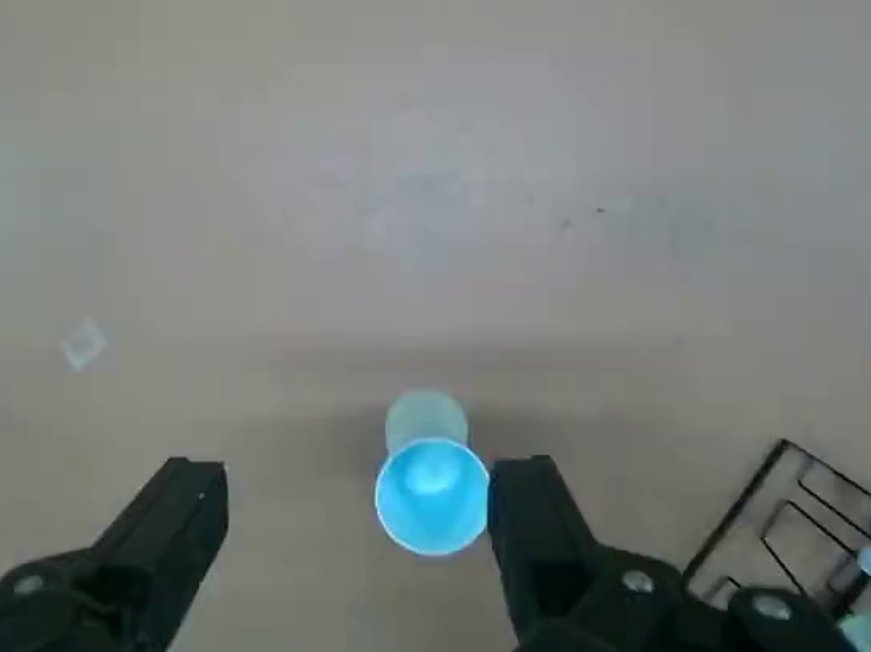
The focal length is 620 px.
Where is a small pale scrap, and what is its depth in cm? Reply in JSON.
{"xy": [83, 344], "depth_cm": 57.0}
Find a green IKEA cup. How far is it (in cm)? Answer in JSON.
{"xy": [427, 415], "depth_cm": 50.1}
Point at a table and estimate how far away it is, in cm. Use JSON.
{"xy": [397, 128], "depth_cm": 54.7}
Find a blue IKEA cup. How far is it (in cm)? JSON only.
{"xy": [432, 493], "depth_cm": 49.0}
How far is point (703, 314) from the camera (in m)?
0.544
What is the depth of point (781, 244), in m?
0.538
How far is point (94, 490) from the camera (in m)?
0.577
